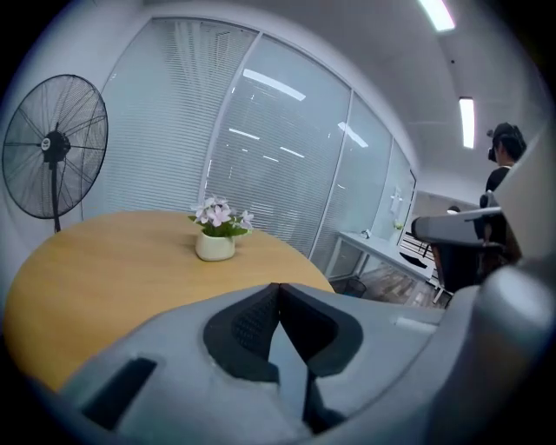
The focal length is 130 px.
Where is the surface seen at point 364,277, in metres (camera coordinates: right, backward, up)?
(1.547, -1.982, -1.043)

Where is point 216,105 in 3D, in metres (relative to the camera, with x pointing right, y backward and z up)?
(-0.406, -0.663, 0.760)

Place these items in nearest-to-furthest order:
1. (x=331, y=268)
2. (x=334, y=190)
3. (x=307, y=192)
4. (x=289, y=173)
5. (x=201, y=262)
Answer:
(x=201, y=262) < (x=289, y=173) < (x=307, y=192) < (x=334, y=190) < (x=331, y=268)

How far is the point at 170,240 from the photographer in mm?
386

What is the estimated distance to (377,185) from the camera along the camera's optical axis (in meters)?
1.56

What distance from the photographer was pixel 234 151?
0.81 meters

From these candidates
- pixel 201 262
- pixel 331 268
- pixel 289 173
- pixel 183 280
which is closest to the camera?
pixel 183 280

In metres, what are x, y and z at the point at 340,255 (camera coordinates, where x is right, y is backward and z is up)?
(0.820, -1.575, -0.476)

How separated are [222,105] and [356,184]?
58.99 inches

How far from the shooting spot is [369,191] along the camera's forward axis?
4.941 feet

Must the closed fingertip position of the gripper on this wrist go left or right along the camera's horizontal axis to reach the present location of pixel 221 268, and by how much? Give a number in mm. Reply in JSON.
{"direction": "left", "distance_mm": 168}

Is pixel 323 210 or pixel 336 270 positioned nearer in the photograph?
pixel 323 210

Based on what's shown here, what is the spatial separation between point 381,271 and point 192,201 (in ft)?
11.40

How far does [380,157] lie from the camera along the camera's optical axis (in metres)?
1.45

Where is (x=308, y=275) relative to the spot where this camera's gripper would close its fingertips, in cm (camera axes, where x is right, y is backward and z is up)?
(10.4, -33.3, -14.7)

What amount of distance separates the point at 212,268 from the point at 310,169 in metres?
1.05

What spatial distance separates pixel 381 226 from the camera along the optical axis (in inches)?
75.71

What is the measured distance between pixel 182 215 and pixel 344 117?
1.64 m

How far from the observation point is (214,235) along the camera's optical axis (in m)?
0.38

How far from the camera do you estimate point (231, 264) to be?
0.38m

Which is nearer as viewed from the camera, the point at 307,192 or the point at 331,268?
the point at 307,192

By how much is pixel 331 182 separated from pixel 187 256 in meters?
1.27

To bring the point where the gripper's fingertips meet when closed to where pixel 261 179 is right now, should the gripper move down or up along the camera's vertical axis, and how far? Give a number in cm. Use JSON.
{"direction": "up", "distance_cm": 34.9}

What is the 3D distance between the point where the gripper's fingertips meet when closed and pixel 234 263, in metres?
0.33

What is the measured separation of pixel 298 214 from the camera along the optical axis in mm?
1157

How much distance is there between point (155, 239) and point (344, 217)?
5.264 ft

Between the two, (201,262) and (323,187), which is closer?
(201,262)
